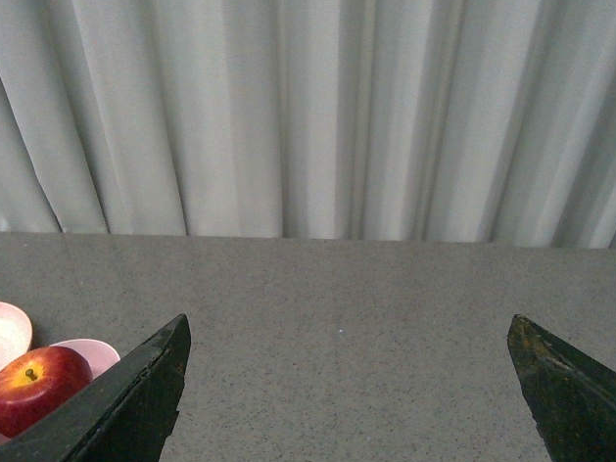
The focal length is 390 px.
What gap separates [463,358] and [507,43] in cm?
43.1

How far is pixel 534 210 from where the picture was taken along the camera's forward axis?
2.203 ft

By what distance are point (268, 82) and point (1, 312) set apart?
47.2cm

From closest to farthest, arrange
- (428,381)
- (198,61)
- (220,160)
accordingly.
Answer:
(428,381) < (198,61) < (220,160)

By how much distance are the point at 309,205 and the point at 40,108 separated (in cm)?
43.5

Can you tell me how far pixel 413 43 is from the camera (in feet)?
1.81

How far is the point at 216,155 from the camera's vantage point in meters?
0.63

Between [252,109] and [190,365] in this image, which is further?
[252,109]

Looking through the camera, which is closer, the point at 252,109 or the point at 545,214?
the point at 252,109

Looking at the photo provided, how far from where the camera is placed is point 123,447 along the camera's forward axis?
0.07m

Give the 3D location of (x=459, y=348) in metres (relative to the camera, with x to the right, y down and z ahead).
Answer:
(0.185, 0.144, 0.471)

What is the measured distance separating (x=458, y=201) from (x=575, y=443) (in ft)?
2.12

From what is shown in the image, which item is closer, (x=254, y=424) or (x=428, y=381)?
(x=254, y=424)

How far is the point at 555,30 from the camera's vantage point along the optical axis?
1.833ft

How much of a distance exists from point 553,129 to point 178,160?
1.975 feet

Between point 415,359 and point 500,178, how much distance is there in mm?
369

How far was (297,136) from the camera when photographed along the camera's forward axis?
636mm

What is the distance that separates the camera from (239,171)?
63.7 centimetres

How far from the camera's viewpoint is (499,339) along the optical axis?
19.06 inches

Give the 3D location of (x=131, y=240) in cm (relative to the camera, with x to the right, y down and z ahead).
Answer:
(-31.0, 1.6, 68.4)

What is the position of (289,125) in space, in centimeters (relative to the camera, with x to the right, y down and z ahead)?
(-3.0, -17.0, 63.3)

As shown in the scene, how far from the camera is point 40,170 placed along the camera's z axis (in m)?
0.62

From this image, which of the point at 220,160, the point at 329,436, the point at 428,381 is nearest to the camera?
the point at 329,436
